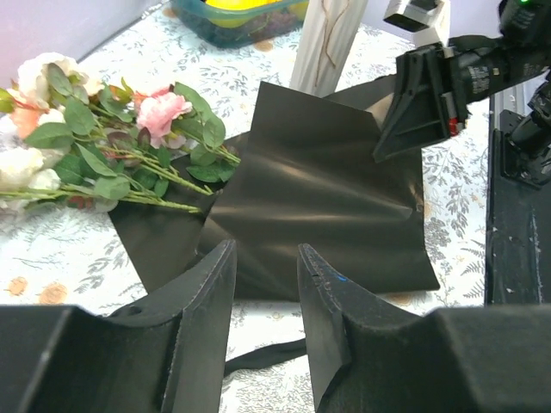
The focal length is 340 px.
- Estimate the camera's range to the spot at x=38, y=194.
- 37.7 centimeters
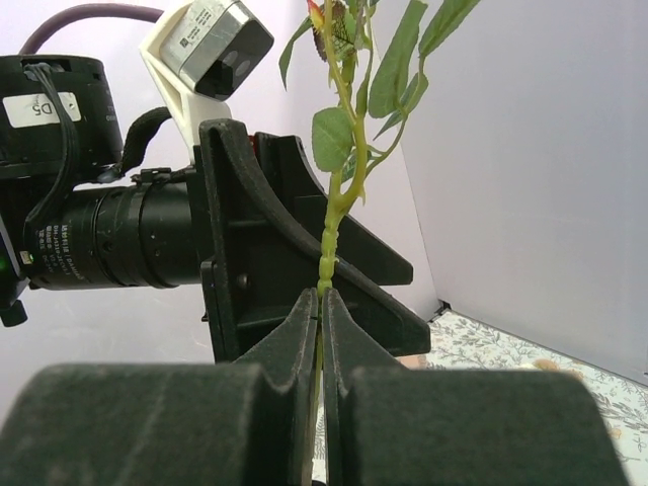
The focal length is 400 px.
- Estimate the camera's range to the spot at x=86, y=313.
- 54.1 centimeters
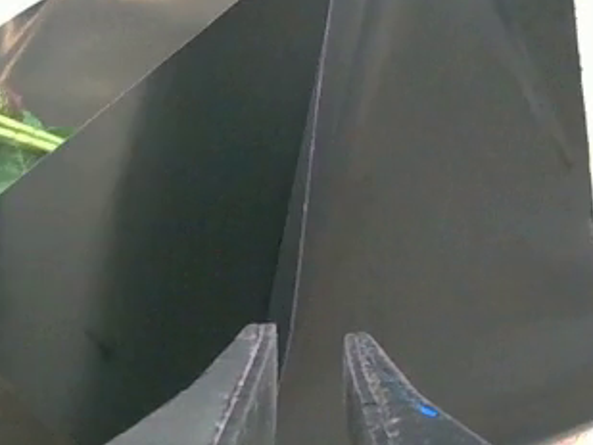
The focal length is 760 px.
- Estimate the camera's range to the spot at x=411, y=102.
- 36.5 centimeters
